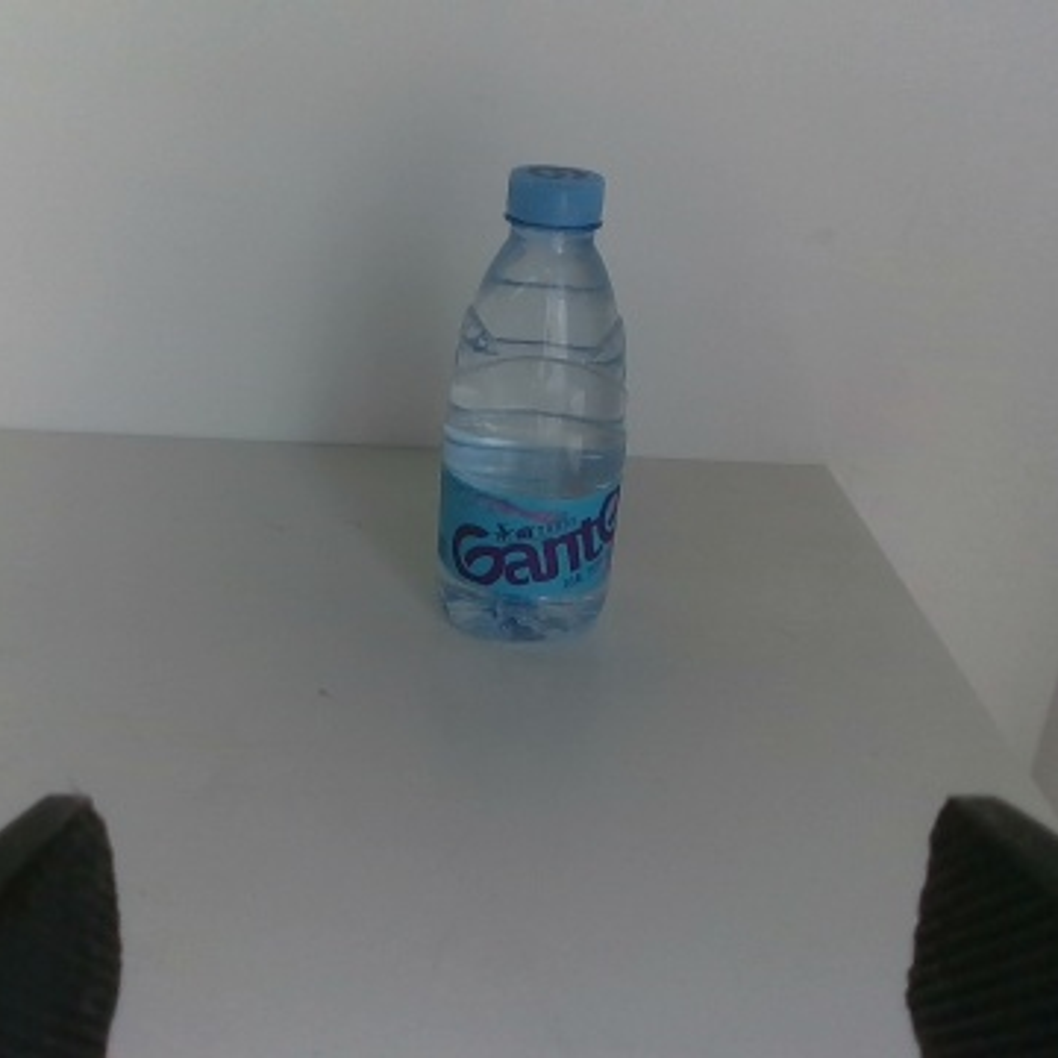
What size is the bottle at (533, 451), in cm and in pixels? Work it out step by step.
Actual size ≈ 17.2 cm
Edge pixels: (523, 640), (550, 165)
Size in pixels = √((550 − 523)² + (640 − 165)²) = 476 px
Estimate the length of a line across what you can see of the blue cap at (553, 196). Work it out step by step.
Actual size ≈ 3.3 cm
Edge pixels: (509, 196), (603, 196)
Size in pixels = 603 − 509 = 94 px
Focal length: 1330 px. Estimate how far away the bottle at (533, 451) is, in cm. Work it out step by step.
Depth = focal length × actual size ÷ size in pixels = 1330 × 17.2 ÷ 476 = 48.1 cm
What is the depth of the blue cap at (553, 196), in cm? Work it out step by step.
Depth = focal length × actual size ÷ size in pixels = 1330 × 3.3 ÷ 94 = 46.7 cm
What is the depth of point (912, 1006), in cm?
11.9
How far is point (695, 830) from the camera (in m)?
0.416
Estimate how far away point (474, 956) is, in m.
0.360
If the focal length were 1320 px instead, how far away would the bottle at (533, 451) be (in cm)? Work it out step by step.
Depth = focal length × actual size ÷ size in pixels = 1320 × 17.2 ÷ 476 = 47.7 cm
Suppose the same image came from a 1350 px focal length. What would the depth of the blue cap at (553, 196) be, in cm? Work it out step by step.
Depth = focal length × actual size ÷ size in pixels = 1350 × 3.3 ÷ 94 = 47.4 cm
